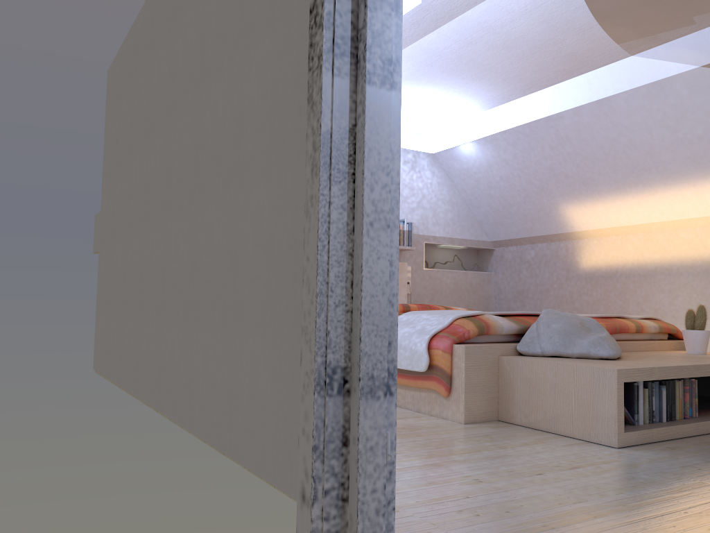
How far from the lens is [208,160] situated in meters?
2.54

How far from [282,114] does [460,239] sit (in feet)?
16.8

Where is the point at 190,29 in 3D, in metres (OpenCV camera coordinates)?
(-0.77, -1.11, 2.89)

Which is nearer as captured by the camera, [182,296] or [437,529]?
[437,529]

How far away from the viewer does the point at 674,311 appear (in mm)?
5210

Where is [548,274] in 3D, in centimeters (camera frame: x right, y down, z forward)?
(201, 8, 639)

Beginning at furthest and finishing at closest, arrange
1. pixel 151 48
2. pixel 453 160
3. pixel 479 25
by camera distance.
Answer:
pixel 453 160 → pixel 479 25 → pixel 151 48

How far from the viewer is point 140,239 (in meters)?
3.59

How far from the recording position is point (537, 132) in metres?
5.52

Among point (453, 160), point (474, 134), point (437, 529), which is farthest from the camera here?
point (453, 160)

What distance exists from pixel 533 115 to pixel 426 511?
4.52 metres

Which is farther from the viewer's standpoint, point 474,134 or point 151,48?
point 474,134

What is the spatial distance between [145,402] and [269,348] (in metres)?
1.66

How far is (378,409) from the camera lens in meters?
1.30

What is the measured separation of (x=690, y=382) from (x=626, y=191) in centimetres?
290

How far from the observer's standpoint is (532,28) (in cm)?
406

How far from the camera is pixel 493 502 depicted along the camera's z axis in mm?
1675

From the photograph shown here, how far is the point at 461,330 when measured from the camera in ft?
9.75

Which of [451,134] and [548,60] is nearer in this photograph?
[548,60]

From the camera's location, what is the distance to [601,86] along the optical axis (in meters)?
4.79

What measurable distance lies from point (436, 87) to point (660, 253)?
2.42 m

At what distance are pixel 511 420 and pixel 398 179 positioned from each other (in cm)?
185

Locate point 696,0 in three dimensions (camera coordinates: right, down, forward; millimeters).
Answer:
(2028, -1579, 3651)
